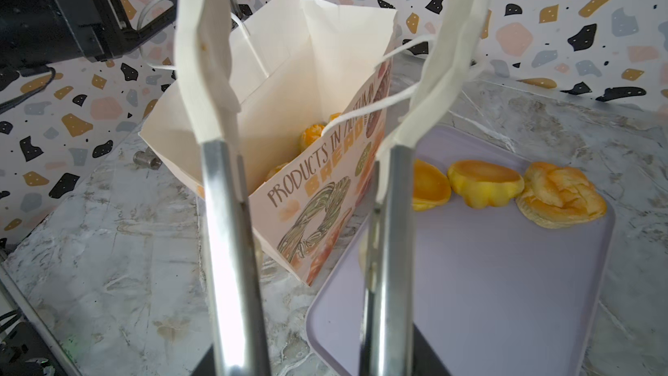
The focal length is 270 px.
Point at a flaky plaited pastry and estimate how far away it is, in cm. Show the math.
Location: (560, 197)
Edges: (557, 227), (568, 167)
Size in the image = sqrt((568 - 557)**2 + (227 - 167)**2) = 61 px
True size ~ 7.6 cm
Depth = focal length * true size / size in the image = 270 * 7.6 / 61 = 33.6 cm
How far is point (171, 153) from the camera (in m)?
0.23
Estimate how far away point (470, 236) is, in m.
0.38
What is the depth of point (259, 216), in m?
0.18
